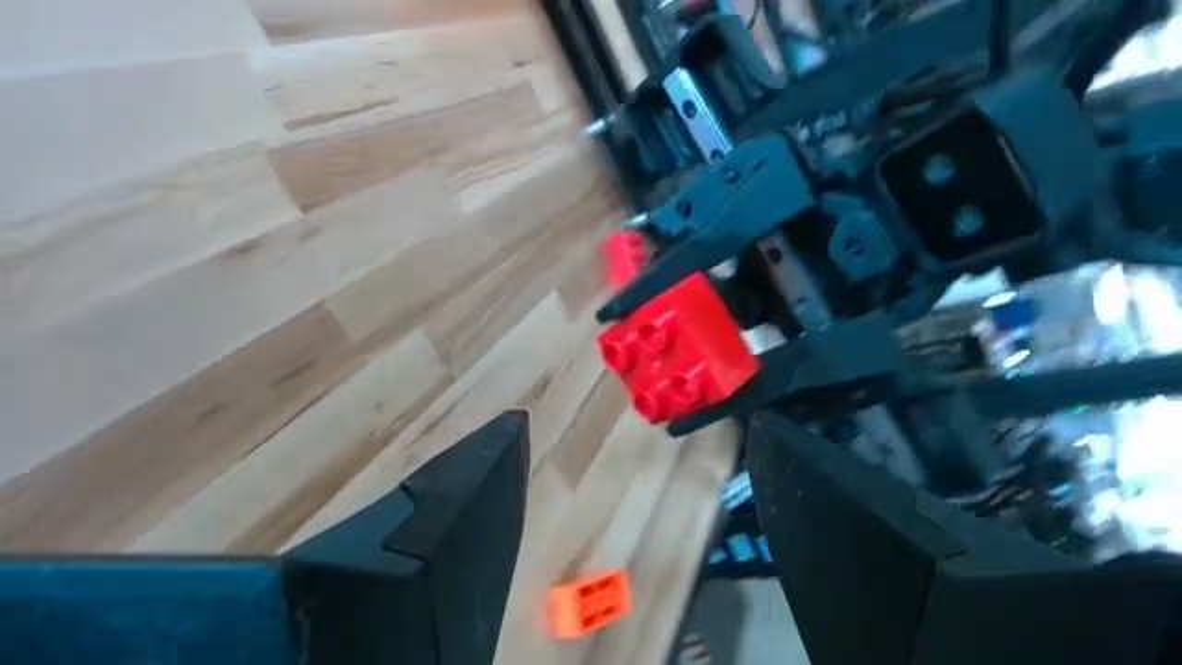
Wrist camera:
How far is the red block at (678, 357) from me, looking through this camera? Use centimeters. Return JSON.
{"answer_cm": 17.3}
i wonder if the red block at (678, 357) is wider than 4.8 cm
Return JSON.
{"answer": false}
